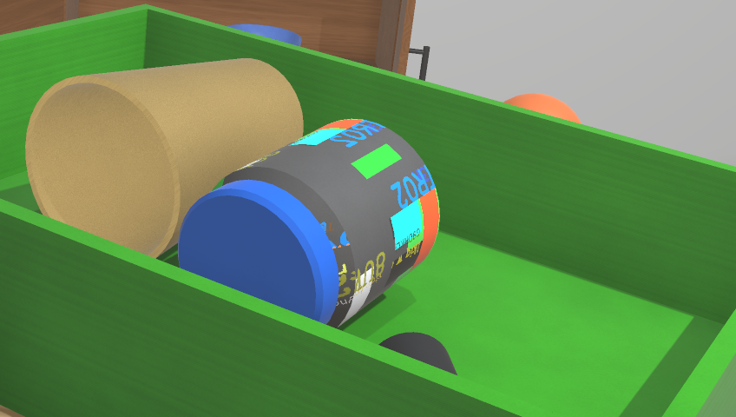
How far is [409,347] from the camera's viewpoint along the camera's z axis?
42.6cm

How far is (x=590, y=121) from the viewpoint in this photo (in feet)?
11.062

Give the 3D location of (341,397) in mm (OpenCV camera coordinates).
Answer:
(-8, 55, 346)

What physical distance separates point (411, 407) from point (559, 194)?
25.8cm

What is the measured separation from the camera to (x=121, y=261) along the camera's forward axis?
375mm

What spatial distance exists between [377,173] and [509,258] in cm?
13.4

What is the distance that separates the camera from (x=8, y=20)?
2030 millimetres

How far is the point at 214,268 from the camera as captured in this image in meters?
0.462

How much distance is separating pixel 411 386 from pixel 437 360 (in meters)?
0.089

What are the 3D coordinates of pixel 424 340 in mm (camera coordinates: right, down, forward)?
(21, 48, 432)

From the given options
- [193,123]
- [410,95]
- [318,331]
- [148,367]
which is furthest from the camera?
[410,95]

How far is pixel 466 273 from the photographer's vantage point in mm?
567

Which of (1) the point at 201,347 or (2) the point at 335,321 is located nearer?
(1) the point at 201,347

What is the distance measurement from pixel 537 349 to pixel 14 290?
8.62 inches

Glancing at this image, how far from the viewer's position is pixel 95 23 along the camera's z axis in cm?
63.0

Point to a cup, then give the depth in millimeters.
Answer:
[125, 159], 573 millimeters

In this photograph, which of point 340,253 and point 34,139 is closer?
point 340,253

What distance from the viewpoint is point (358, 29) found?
2.498 meters
